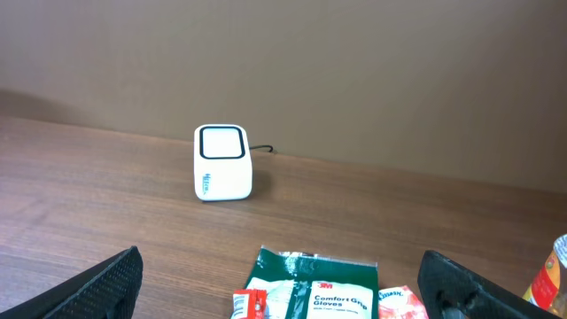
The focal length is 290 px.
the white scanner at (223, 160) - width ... 8.7 centimeters.
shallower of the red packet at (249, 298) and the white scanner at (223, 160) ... The red packet.
